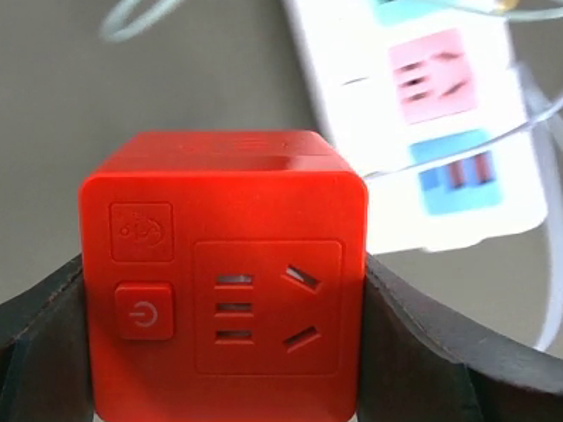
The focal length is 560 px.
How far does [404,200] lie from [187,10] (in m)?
0.139

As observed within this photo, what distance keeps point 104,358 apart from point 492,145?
232 mm

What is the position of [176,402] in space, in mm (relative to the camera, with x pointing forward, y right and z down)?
(118, -23, 41)

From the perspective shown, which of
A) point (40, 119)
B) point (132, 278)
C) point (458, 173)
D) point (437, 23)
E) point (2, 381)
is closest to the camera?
point (2, 381)

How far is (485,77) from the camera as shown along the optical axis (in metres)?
0.275

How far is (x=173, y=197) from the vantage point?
0.352 feet

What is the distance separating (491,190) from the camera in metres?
0.293

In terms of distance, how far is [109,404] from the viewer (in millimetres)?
117

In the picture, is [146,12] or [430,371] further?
[146,12]

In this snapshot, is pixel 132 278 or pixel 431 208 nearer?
pixel 132 278

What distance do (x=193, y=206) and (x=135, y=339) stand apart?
0.030 m

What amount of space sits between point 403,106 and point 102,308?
19.6 centimetres

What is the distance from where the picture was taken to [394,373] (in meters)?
0.103

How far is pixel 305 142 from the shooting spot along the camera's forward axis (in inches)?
5.79

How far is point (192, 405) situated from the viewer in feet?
0.389

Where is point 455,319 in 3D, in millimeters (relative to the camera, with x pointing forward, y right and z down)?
(99, 30, 18)

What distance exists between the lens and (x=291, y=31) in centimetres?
26.1
